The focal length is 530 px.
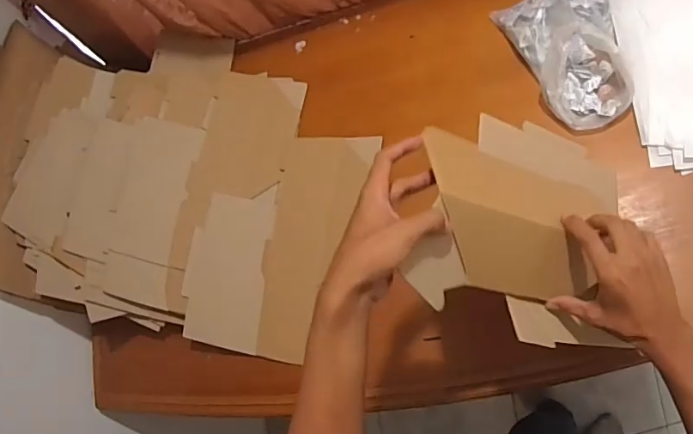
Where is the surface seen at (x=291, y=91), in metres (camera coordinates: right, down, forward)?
(-0.110, -0.234, 0.998)

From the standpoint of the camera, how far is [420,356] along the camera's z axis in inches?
28.81

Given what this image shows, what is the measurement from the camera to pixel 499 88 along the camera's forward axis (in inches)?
32.53

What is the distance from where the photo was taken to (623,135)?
0.73 metres

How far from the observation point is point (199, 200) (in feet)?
3.11

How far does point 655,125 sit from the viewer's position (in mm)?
692

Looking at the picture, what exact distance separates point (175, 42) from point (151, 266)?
48.5 centimetres

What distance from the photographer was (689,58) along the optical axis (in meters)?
0.68

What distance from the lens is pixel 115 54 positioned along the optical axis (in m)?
1.10

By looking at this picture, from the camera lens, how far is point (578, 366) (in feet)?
2.26

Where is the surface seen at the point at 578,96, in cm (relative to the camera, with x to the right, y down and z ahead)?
(36.3, -18.6, 76.0)

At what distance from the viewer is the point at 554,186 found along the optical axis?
0.57m

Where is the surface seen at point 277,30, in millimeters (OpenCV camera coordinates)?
(-161, -393, 1095)
